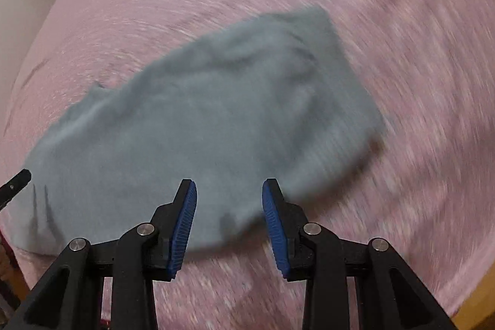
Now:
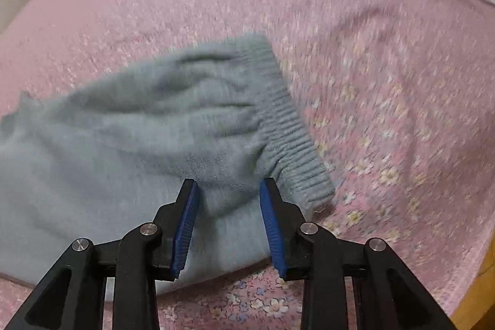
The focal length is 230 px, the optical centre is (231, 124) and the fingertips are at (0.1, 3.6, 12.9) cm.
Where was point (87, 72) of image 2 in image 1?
[151, 56]
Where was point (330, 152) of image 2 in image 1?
[391, 113]
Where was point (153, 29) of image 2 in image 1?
[212, 9]
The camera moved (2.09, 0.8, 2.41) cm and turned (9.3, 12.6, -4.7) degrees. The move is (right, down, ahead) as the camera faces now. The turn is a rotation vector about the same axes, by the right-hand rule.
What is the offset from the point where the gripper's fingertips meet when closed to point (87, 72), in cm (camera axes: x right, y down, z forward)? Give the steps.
Same point in image 1: (151, 56)
Lens distortion: too large to triangulate
Estimated depth ≈ 23.8 cm
Right of the camera ≈ -17.7 cm
Down from the camera ≈ -6.4 cm
From the fingertips = (right, down, depth) - fingertips = (-17.7, -6.4, 23.8) - (0.1, 3.6, 12.9) = (-17.8, -10.0, 10.9) cm
Between the fingers? no
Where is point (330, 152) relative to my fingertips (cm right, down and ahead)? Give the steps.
Same point in image 1: (391, 113)
Lens distortion: too large to triangulate
Estimated depth ≈ 14.8 cm
Right of the camera ≈ 6.9 cm
Down from the camera ≈ 1.9 cm
From the fingertips = (right, down, depth) - fingertips = (6.9, 1.9, 14.8) - (0.1, 3.6, 12.9) = (6.8, -1.7, 1.9) cm
Between the fingers? no
